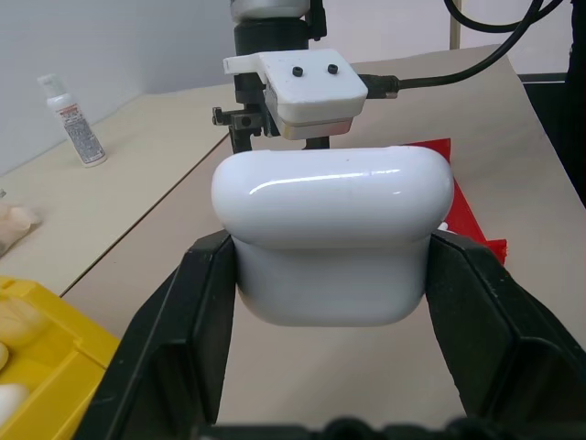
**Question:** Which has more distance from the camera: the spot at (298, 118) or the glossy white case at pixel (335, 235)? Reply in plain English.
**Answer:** Seen from the camera, of the glossy white case at pixel (335, 235) and the spot at (298, 118) the further one is the spot at (298, 118).

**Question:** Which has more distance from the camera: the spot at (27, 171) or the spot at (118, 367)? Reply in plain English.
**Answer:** Seen from the camera, of the spot at (118, 367) and the spot at (27, 171) the further one is the spot at (27, 171).

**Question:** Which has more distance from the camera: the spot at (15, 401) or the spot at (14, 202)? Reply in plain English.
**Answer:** Seen from the camera, of the spot at (14, 202) and the spot at (15, 401) the further one is the spot at (14, 202).

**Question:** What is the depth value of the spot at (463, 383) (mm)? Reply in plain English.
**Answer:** From where the picture was taken, the spot at (463, 383) is about 72 mm away.

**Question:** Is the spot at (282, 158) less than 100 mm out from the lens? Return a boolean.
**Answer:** True

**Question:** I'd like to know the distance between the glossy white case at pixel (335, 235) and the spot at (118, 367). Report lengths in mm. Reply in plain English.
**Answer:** Taking depth into account, the glossy white case at pixel (335, 235) and the spot at (118, 367) are 48 mm apart.

